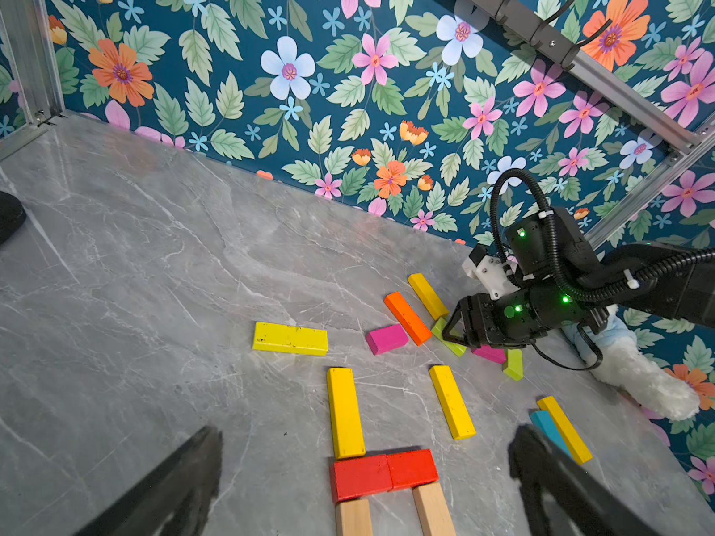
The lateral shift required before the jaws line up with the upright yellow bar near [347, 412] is 2.9 centimeters left.
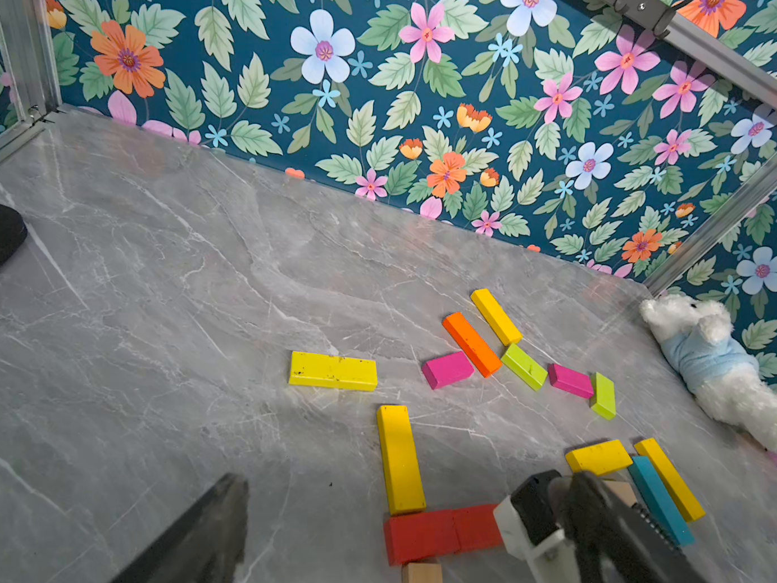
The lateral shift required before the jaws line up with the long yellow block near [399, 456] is 1.5 centimeters left.
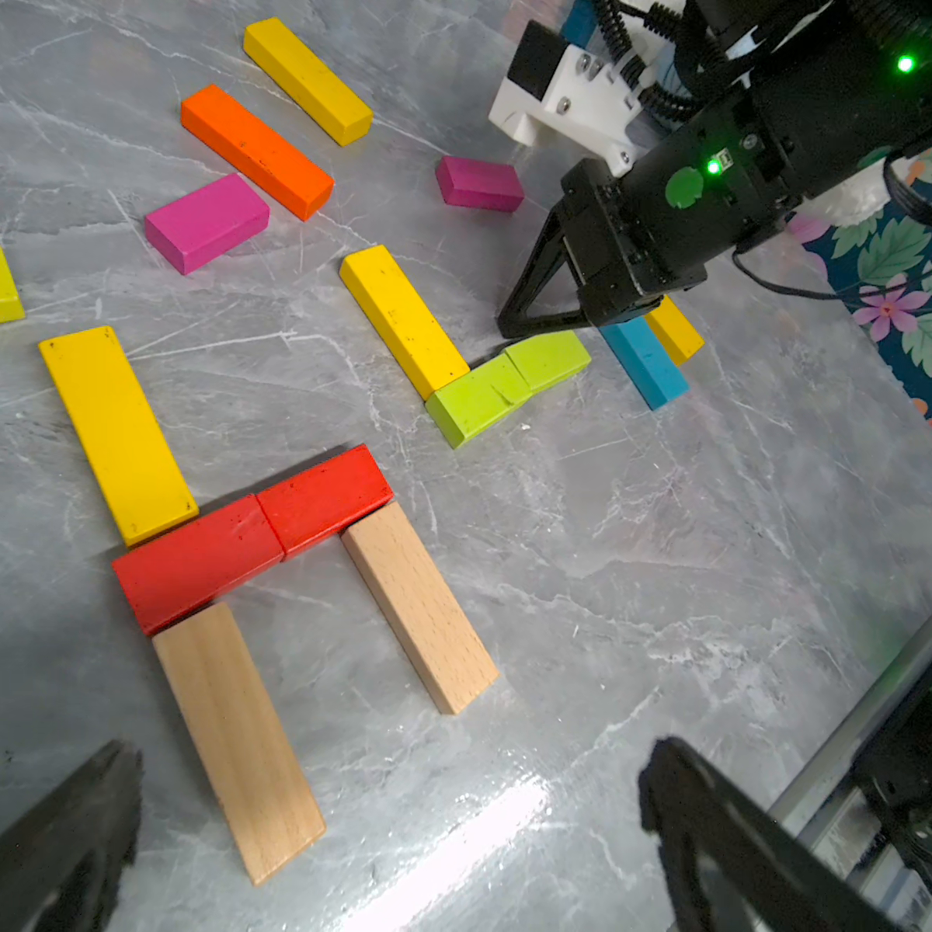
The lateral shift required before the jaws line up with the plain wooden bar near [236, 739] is 6.3 centimeters left.
